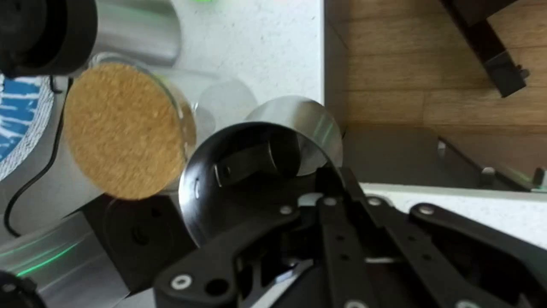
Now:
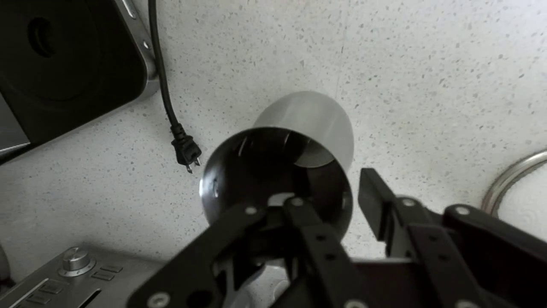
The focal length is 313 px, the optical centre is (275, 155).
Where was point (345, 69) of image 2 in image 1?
hidden
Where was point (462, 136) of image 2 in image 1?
hidden
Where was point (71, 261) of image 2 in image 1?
out of view
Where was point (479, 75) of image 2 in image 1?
hidden
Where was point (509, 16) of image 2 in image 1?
hidden
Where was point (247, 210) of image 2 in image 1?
on the gripper
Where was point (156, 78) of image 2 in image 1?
hidden
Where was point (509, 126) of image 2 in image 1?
hidden
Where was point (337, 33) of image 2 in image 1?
hidden
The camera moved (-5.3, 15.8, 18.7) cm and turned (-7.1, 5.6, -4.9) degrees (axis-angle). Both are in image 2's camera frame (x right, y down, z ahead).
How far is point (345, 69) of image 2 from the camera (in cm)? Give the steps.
Match in image 1: hidden, so can't triangulate
Depth ≈ 28.6 cm
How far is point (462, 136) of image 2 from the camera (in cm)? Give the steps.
Match in image 1: hidden, so can't triangulate
Depth ≈ 28.3 cm
